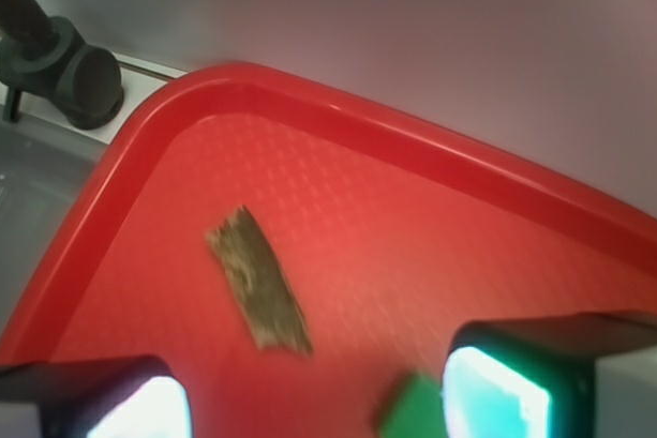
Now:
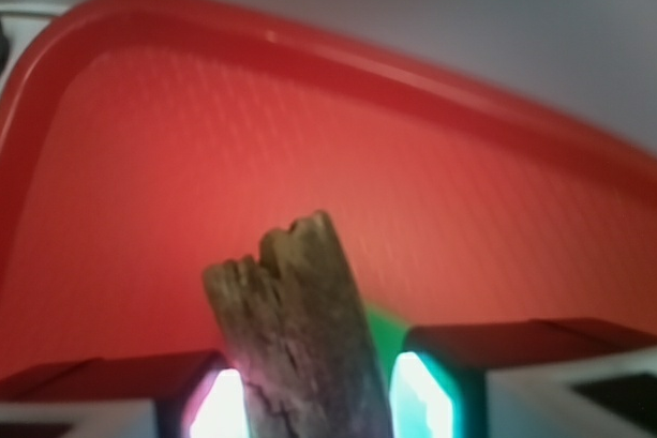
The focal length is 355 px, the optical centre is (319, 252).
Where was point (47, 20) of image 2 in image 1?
[165, 80]
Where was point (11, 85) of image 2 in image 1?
[127, 128]
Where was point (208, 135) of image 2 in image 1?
[290, 194]
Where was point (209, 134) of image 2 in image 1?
[291, 193]
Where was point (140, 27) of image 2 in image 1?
[246, 98]
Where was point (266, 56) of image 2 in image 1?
[350, 133]
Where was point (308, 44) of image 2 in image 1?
[388, 127]
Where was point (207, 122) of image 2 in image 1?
[290, 183]
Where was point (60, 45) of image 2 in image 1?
[175, 102]
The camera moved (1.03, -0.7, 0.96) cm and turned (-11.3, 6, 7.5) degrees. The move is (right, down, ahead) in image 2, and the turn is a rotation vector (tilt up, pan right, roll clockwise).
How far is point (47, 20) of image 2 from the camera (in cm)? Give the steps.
Same point in image 1: (165, 80)
Lens distortion: too large to triangulate
Estimated depth ≈ 15.7 cm
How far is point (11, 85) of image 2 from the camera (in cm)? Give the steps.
Same point in image 1: (127, 128)
Lens distortion: too large to triangulate
Estimated depth ≈ 13.3 cm
